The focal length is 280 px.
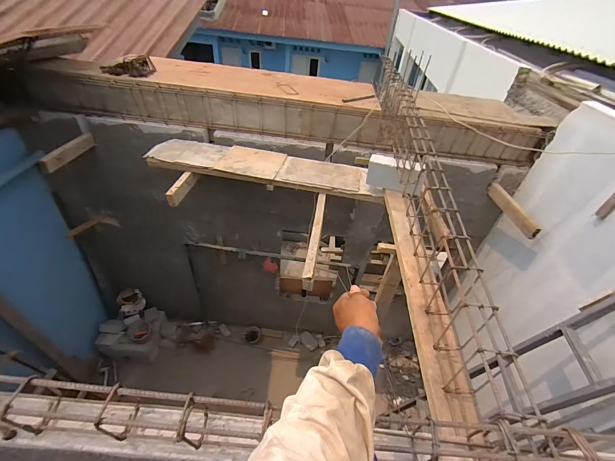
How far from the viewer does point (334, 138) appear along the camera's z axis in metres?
2.43

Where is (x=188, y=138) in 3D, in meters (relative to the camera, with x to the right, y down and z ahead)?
(-1.015, -0.789, 2.475)

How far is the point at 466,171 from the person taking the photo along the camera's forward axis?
2374 millimetres

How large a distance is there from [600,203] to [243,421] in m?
2.20

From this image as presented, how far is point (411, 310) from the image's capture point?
1290 mm

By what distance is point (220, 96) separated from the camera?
2322mm

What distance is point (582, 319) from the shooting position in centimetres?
152.0

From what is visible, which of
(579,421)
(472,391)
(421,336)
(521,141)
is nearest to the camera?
(472,391)

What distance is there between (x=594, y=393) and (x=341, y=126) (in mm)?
2260

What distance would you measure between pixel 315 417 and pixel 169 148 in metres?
2.39

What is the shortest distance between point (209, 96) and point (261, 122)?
0.44m

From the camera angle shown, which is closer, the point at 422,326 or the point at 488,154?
the point at 422,326

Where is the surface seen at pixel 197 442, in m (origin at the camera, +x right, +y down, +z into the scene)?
(-0.257, 0.496, 0.663)

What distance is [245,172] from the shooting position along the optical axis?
2137 millimetres

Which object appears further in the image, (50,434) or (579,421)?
(579,421)

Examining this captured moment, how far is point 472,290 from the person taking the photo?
3.226 feet

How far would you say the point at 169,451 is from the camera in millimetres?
668

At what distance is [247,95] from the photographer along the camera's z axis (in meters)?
2.30

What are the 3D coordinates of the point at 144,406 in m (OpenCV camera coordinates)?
(-0.408, 0.441, 0.717)

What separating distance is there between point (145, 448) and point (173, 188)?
1.68m

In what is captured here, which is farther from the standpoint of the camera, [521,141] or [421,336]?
[521,141]

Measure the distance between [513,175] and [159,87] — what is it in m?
2.93

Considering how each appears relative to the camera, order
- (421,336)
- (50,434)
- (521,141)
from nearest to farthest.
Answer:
1. (50,434)
2. (421,336)
3. (521,141)
